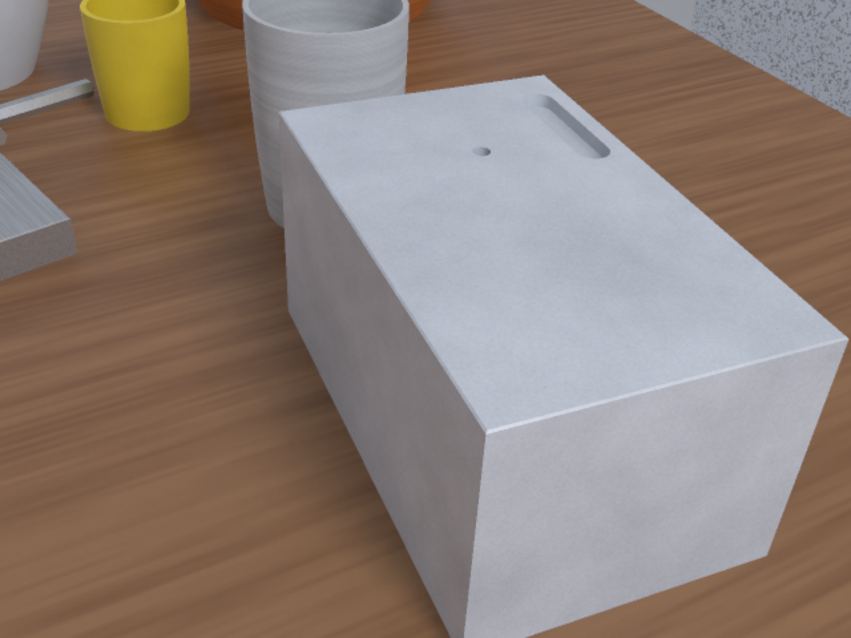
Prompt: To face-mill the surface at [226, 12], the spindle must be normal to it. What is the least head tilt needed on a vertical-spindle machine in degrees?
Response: 60 deg

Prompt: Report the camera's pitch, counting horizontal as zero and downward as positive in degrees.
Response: 37 deg

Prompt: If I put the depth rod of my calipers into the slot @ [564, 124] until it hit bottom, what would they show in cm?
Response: 0.4 cm

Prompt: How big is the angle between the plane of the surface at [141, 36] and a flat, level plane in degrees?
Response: 89 deg

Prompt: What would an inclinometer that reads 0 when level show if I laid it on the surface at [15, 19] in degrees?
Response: 73 deg

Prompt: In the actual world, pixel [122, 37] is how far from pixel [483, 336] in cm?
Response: 26.4 cm

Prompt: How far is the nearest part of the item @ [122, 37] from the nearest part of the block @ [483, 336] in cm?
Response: 14.2 cm

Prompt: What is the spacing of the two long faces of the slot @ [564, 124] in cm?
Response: 1.0 cm

